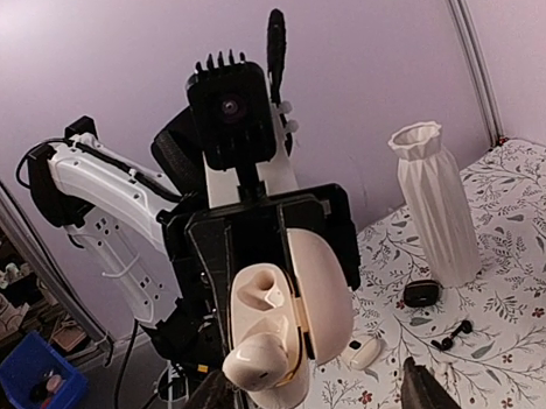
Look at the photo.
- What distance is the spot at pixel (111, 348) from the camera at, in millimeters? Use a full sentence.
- The spot at pixel (111, 348) is at a depth of 816 mm.
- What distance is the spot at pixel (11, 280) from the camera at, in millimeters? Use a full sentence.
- The spot at pixel (11, 280) is at a depth of 1129 mm.
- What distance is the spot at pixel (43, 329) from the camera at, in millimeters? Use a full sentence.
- The spot at pixel (43, 329) is at a depth of 1113 mm.
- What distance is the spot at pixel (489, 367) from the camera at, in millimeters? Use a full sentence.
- The spot at pixel (489, 367) is at a depth of 402 mm.
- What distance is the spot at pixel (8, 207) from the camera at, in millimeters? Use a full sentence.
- The spot at pixel (8, 207) is at a depth of 682 mm.
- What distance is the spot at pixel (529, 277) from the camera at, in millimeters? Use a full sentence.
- The spot at pixel (529, 277) is at a depth of 473 mm.
